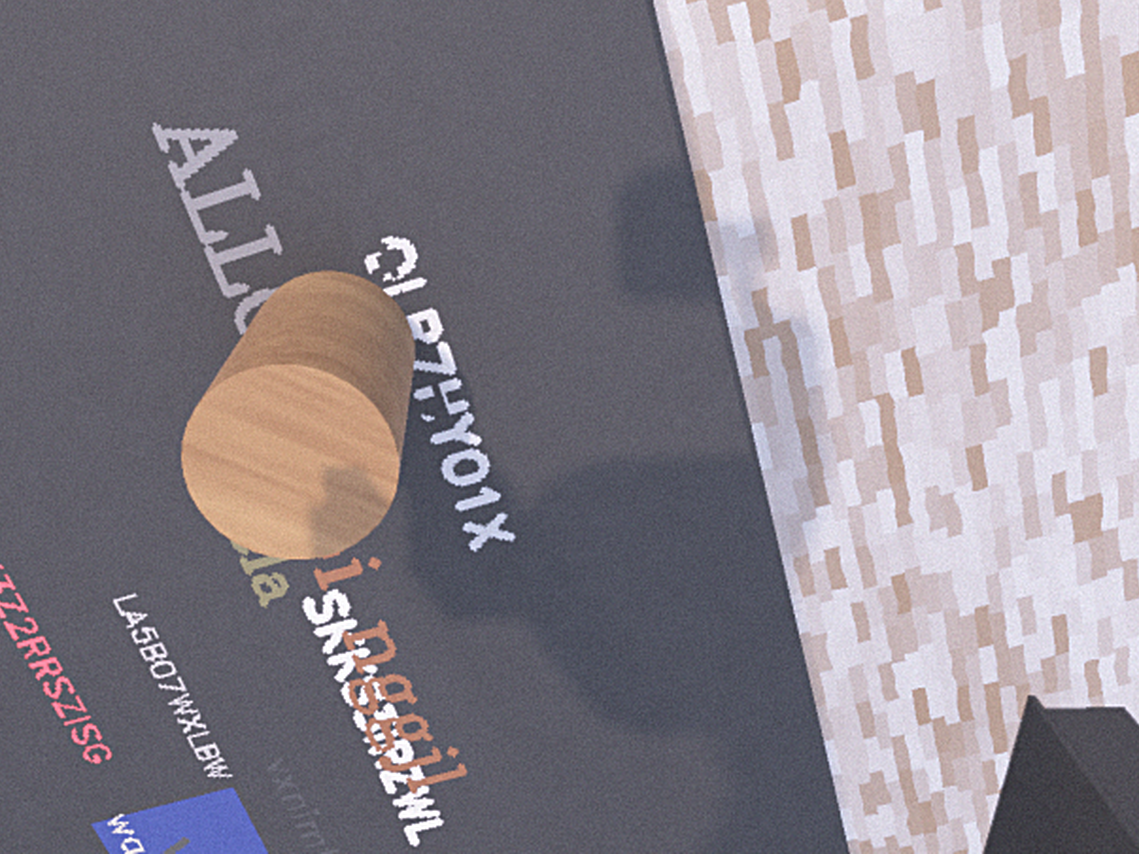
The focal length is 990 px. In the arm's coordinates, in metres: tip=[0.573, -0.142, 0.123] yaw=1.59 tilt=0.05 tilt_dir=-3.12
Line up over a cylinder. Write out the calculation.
Cylinder: pixel (305, 420)
Going straight down, the gripper lands at: (472, 288)
Error right in the picture: about -0.030 m
Error up in the picture: about -0.005 m
Picture right, in the arm's axes = (cos(yaw), sin(yaw)) = (cos(1.59), sin(1.59)) = (-0.019, 1.000)
Picture up, in the arm's axes = (-sin(yaw), cos(yaw)) = (-1.000, -0.019)
Move = error right * picture right + error up * picture up = -0.030 * (-0.019, 1.000) + (-0.005) * (-1.000, -0.019) = (0.006, -0.030) m
Goal = tip + move = (0.573, -0.142) + (0.006, -0.030) = (0.579, -0.172) m
Distance to move = sqrt(0.006^2 + (-0.030)^2) = 0.031 m
Lined up to begin with (within 0.02 m)? 0.031 >= 0.02, so no
